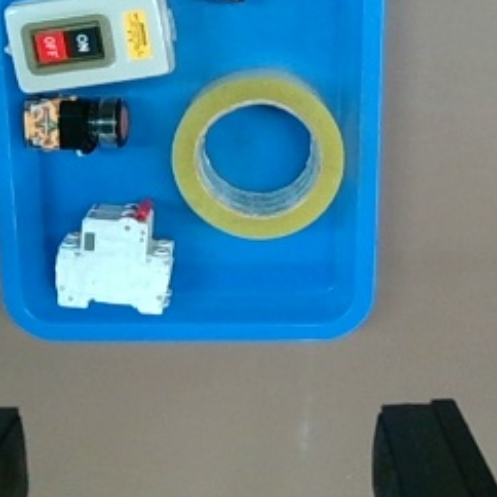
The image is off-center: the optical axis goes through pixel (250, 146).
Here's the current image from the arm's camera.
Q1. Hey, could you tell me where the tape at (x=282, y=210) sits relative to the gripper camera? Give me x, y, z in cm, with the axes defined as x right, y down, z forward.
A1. (2.1, 4.3, 53.6)

